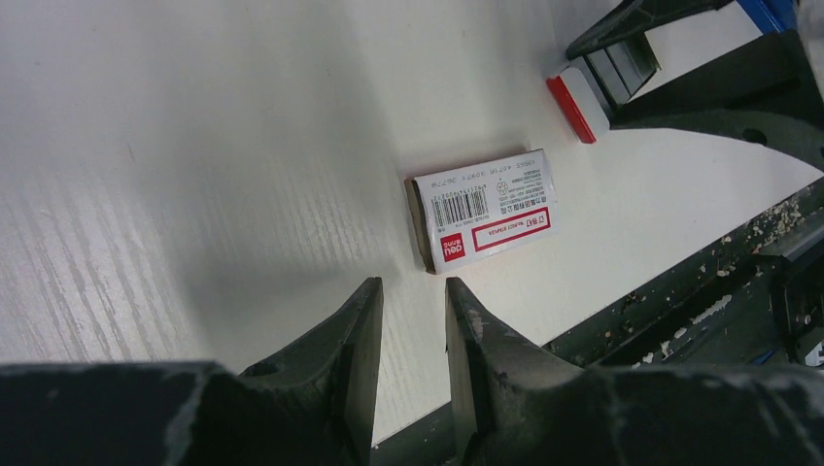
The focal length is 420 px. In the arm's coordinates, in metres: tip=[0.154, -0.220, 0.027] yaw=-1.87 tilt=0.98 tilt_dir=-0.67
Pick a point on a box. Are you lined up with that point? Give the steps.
Box: pixel (485, 204)
Spot straight below the gripper: (388, 281)
Error right in the picture ≈ 0.038 m
Error up in the picture ≈ 0.032 m
Picture right, in the arm's axes = (cos(yaw), sin(yaw)) = (cos(-1.87), sin(-1.87)) = (-0.295, -0.956)
Picture up, in the arm's axes = (-sin(yaw), cos(yaw)) = (0.956, -0.295)
Move = error right · picture right + error up · picture up = 0.038 · (-0.295, -0.956) + 0.032 · (0.956, -0.295) = (0.019, -0.046) m
New position = tip + move = (0.154, -0.220) + (0.019, -0.046) = (0.173, -0.266) m
Distance to move = √(0.019² + (-0.046)²) = 0.050 m
Lined up (within 0.02 m)? 0.050 ≥ 0.02, so no
